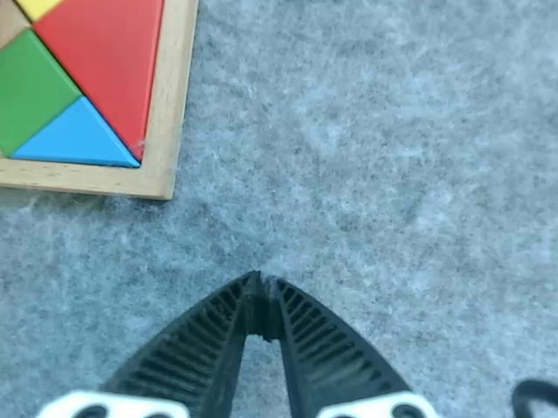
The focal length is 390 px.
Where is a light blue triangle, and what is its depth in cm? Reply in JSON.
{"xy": [78, 137], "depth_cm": 13.7}
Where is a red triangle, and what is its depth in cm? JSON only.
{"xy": [103, 41], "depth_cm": 14.2}
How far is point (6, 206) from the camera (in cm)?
14.6
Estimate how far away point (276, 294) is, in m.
0.115
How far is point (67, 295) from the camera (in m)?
0.139
